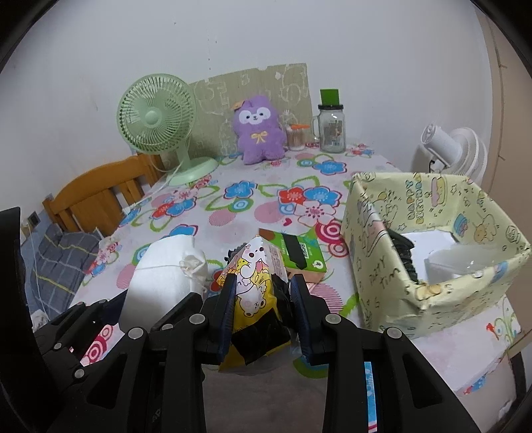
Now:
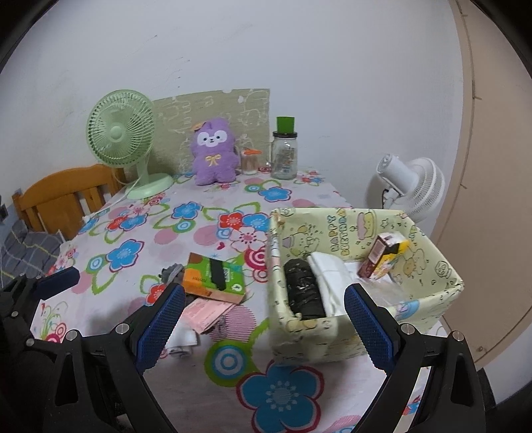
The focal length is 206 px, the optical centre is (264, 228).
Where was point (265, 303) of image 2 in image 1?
[349, 278]
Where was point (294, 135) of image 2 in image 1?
[340, 107]
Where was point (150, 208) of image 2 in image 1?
[197, 191]
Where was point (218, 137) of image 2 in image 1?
[261, 113]
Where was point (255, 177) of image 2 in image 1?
[305, 152]
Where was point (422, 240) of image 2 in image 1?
[491, 205]
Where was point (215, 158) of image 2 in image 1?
[261, 135]
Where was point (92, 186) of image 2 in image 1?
[128, 178]
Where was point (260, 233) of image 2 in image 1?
[327, 206]
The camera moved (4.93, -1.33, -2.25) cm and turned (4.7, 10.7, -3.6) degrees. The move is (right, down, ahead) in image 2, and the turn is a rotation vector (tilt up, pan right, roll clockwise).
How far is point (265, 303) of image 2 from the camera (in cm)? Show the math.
Same point in image 1: (349, 278)
Lens distortion: too large to triangulate
Depth ~ 24.8 cm
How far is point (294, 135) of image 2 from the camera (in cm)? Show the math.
Same point in image 1: (340, 107)
Lens distortion: too large to triangulate
Depth ~ 53.0 cm
